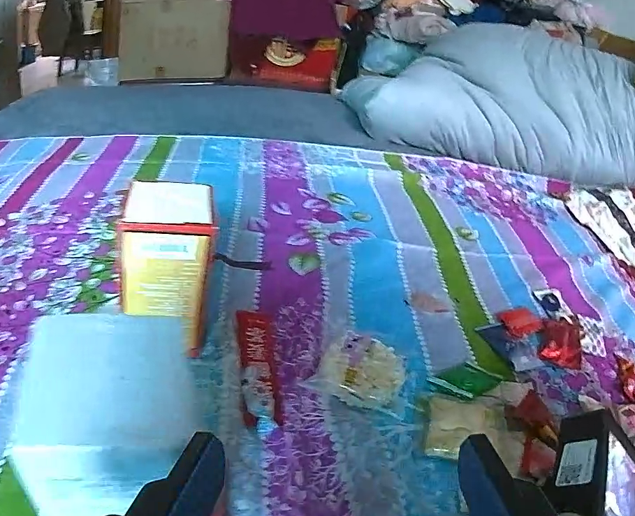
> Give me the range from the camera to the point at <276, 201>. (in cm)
64.2 centimetres
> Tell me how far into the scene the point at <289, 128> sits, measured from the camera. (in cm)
93.7 centimetres
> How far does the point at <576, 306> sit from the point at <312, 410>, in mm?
451 millimetres
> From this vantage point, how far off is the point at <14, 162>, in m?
0.649 metres
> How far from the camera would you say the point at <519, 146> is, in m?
0.914 metres
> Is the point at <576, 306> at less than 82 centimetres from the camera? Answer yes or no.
yes
